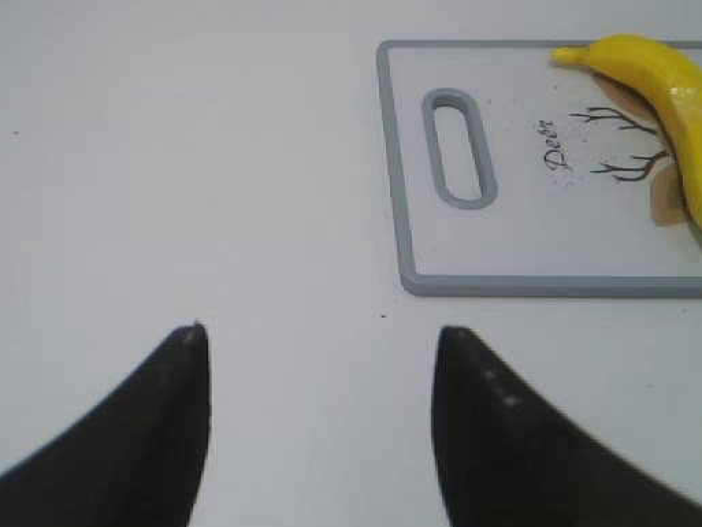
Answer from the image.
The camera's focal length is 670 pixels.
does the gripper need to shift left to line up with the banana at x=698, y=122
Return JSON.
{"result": false}
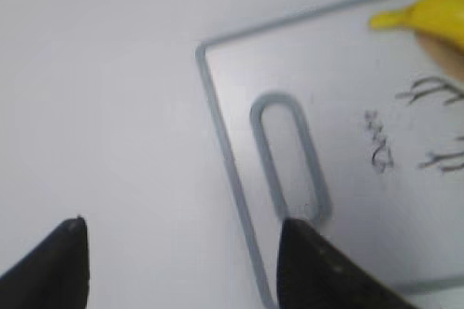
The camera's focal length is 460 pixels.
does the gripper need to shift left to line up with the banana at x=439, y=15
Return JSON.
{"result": false}
